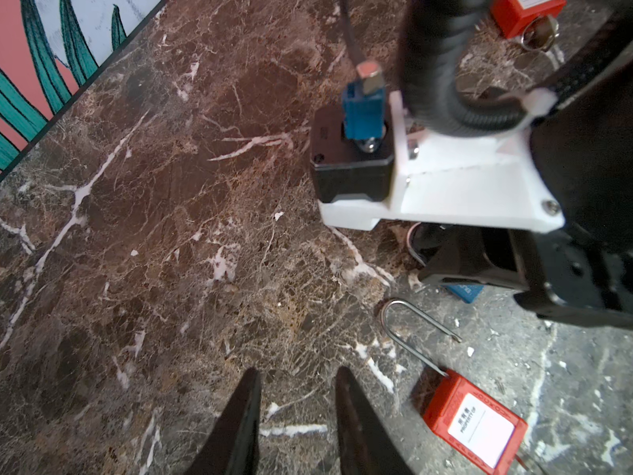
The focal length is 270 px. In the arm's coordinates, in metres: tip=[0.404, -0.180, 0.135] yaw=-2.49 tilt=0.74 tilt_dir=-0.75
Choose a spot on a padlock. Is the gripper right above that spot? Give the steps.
Padlock: pixel (476, 424)
Going straight down, the gripper lands at: (316, 340)
Gap right in the image ≈ 0.101 m
Gap up in the image ≈ -0.044 m
Image right, in the arm's axes = (cos(yaw), sin(yaw)) = (cos(-2.49), sin(-2.49)) = (-0.795, -0.606)
Image up, in the arm's axes = (-sin(yaw), cos(yaw)) = (0.606, -0.795)
Move = gap right * image right + gap up * image up = 0.101 * (-0.795, -0.606) + (-0.044) * (0.606, -0.795) = (-0.107, -0.026) m
New position = tip + move = (0.404, -0.180) + (-0.107, -0.026) = (0.297, -0.206) m
Distance to move = sqrt((-0.107)^2 + (-0.026)^2) = 0.110 m
Lined up (within 0.02 m)? 0.110 >= 0.02, so no
